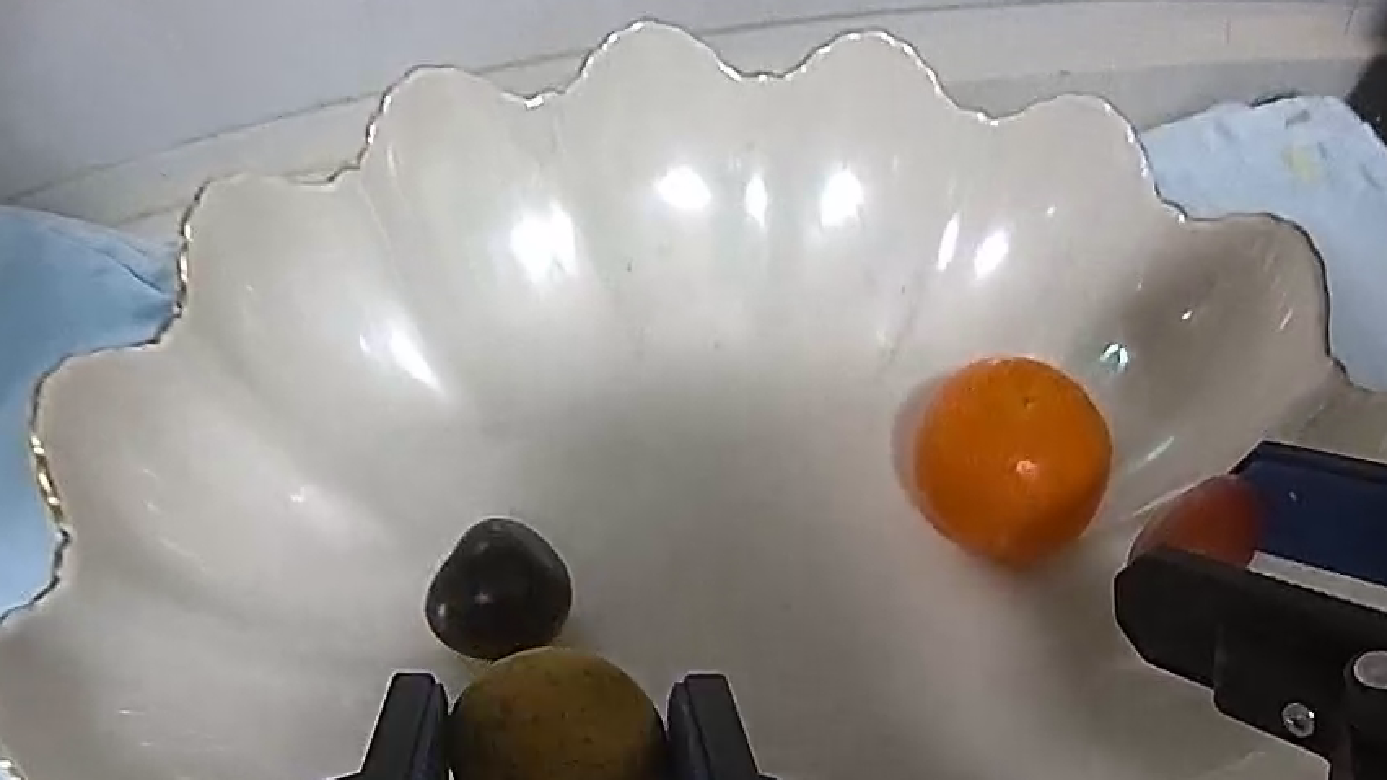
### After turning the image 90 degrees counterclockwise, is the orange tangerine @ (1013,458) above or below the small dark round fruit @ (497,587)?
above

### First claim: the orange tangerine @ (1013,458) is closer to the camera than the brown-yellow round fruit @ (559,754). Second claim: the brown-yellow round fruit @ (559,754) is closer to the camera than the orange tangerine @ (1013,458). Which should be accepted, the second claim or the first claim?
the second claim

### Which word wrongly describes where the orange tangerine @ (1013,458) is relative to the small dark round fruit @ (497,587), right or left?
left

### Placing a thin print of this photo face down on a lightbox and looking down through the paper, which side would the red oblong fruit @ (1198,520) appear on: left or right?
left

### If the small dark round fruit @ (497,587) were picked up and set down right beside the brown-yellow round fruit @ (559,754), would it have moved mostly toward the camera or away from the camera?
toward the camera

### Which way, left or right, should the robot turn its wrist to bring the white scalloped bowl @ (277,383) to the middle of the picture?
left

